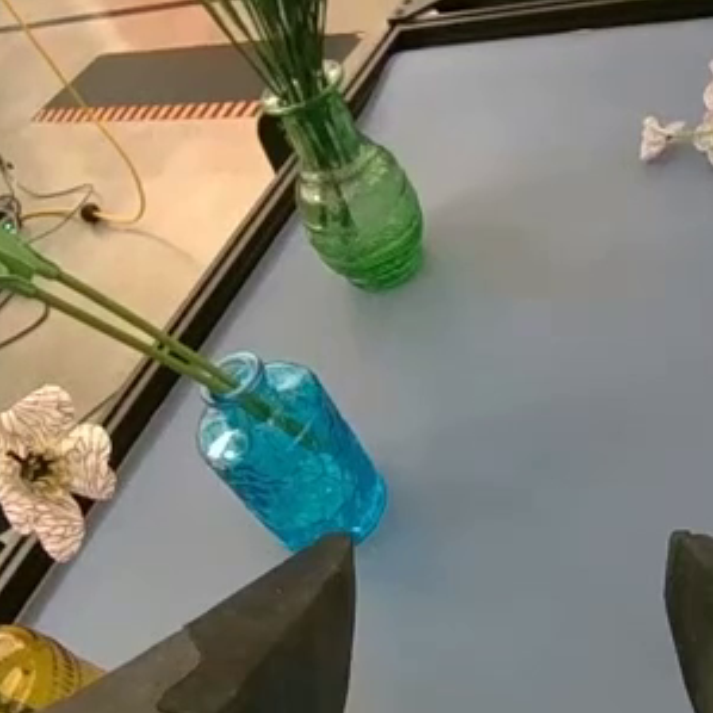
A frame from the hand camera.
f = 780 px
If only the left half of the picture were kept, would the bloom at (46, 454) be cropped out?
A) yes
B) no
=> B
Imagine showing someone this image flipped left-to-right; which object would they see farther right, the green vase at (358, 206) or the bloom at (46, 454)?
A) the bloom
B) the green vase
=> A
Ranking the objects by how close they appear to the image's bottom edge, closest first, does the bloom at (46, 454) rank above the green vase at (358, 206)?
A) yes
B) no
=> A
If both were the same real size, which would look bigger in the photo: the bloom at (46, 454) or the green vase at (358, 206)?
A) the green vase
B) the bloom
=> B
If you moved straight from the lens to each object at the same pace, which trip, to the bloom at (46, 454) or the green vase at (358, 206), would be quicker?
A) the bloom
B) the green vase
=> A
